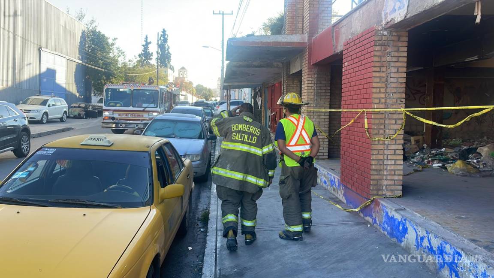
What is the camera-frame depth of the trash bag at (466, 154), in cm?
859.4
